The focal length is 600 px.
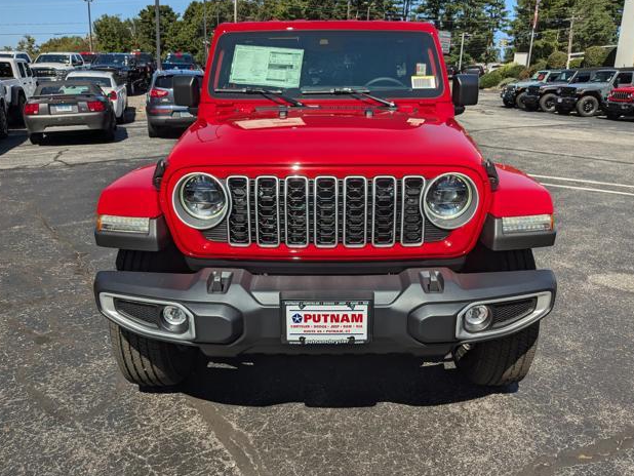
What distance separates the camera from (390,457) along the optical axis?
2731 millimetres

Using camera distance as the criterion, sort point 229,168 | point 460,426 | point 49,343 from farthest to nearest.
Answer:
point 49,343 → point 460,426 → point 229,168

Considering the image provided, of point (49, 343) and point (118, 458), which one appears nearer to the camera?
point (118, 458)

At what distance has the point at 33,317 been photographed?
165 inches

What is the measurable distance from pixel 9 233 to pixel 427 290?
17.4 ft

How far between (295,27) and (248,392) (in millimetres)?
2372

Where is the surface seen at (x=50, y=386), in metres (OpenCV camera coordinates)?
(-1.46, 0.81, 3.31)

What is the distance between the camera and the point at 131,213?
2.68 m

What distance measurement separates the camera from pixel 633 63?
119 ft

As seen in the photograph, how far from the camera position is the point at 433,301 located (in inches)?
95.9

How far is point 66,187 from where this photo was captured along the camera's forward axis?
860 cm

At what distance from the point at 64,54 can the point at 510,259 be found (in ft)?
92.7

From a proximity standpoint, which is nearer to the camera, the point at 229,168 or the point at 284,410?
the point at 229,168

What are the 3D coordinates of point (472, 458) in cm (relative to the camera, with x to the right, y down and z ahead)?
(70, 100, 273)

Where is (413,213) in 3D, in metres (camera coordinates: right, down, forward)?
(0.42, -0.10, 2.59)

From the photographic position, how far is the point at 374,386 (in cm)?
334

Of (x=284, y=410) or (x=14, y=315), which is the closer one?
(x=284, y=410)

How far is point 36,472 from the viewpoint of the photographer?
2.61 m

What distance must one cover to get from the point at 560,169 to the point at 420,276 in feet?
29.1

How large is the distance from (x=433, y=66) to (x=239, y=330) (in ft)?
7.75

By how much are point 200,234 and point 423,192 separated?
981 millimetres

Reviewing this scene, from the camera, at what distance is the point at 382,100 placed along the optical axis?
11.9 feet

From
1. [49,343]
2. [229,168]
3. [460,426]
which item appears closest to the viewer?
[229,168]
